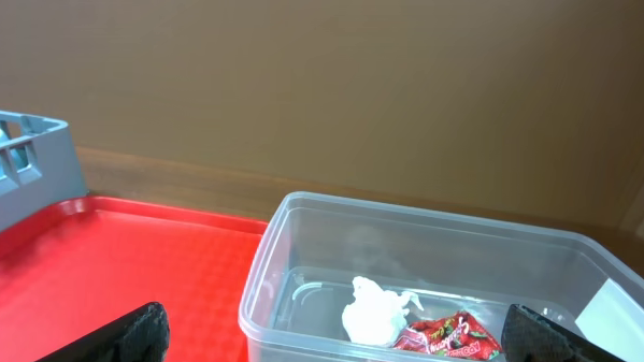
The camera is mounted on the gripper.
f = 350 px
How far do the arm's fingertips sit from the red tray @ (105, 254), in m?
0.376

